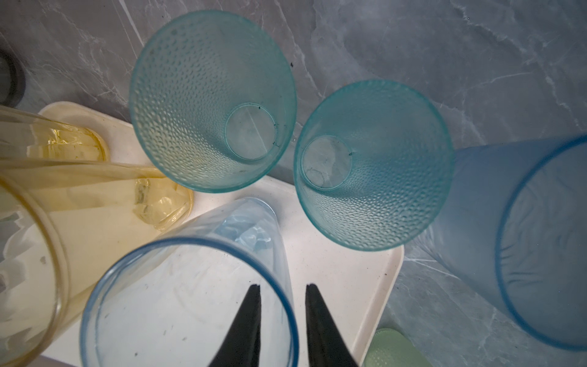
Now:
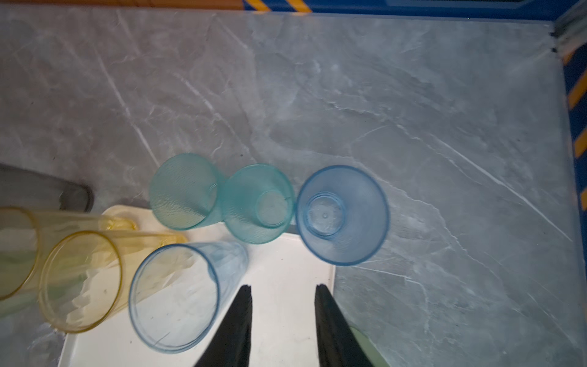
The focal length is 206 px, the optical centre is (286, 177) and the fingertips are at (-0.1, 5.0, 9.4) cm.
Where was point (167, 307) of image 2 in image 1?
[162, 311]
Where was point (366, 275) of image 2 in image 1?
[431, 276]
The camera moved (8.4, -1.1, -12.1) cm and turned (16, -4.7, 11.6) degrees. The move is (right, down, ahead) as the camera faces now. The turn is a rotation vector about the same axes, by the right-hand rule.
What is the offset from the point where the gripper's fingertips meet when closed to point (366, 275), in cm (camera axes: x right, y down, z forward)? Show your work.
Same point in image 1: (431, 276)
Lens distortion: small
With the camera's turn undone = (431, 276) rotated by (-16, 4.7, -11.6) degrees = (518, 326)
Parallax in x = 518 - 366 = 152 px
Pixels from centre = 518 - 286 = 232 px
Depth = (focal length * move right - pixels from centre * move ahead) / parallax = (206 * 8.4 - 232 * (-12.1)) / 152 = (1730.4 - (-2807.2)) / 152 = 4537.6 / 152 = 29.9 cm
Right of the camera: about 11.6 cm
Down from the camera: about 13.3 cm
From the fingertips = (right, down, depth) - fingertips = (11.6, 13.3, 29.9) - (-0.1, 5.0, 9.4) = (11.7, 8.3, 20.5) cm
Between the fingers? no
